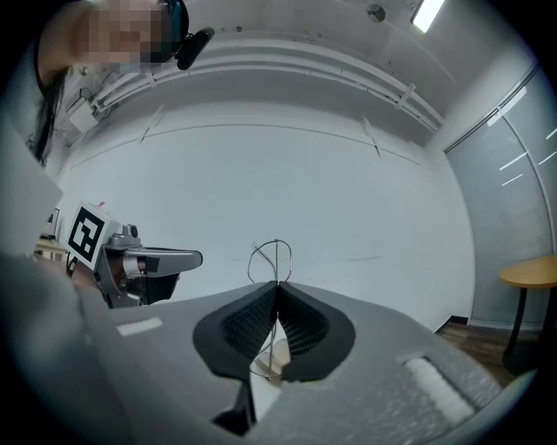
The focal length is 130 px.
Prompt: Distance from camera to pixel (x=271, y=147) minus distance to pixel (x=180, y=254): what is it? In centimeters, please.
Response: 77.5 cm

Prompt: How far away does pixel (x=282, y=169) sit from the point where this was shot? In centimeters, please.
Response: 88.1 cm

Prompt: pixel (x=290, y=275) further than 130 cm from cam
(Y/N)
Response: N

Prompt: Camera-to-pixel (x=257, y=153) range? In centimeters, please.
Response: 89.9 cm

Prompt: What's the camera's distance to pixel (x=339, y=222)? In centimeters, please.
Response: 81.2 cm

